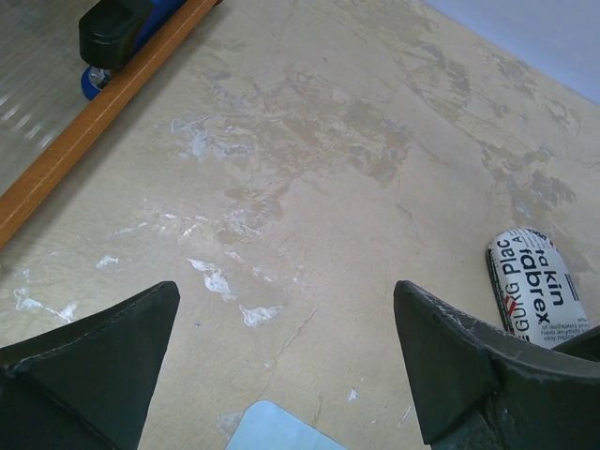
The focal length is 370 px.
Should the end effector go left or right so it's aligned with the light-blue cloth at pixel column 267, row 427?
The answer is left.

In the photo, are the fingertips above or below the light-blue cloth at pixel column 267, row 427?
The fingertips appear above the light-blue cloth at pixel column 267, row 427 in the photo.

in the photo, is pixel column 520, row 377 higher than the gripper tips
No.

